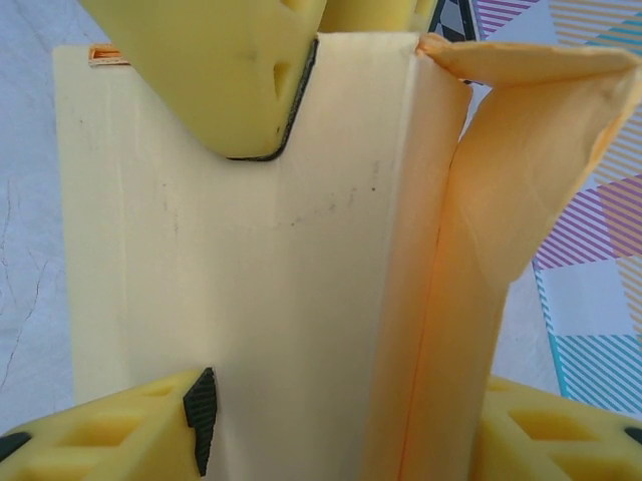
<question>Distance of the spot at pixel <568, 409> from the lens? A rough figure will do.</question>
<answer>7 centimeters</answer>
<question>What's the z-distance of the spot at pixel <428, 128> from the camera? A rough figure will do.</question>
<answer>6 centimeters</answer>
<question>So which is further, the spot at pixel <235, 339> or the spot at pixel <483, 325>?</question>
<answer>the spot at pixel <235, 339></answer>
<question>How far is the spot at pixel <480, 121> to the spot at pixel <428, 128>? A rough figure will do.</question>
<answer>1 centimeter</answer>
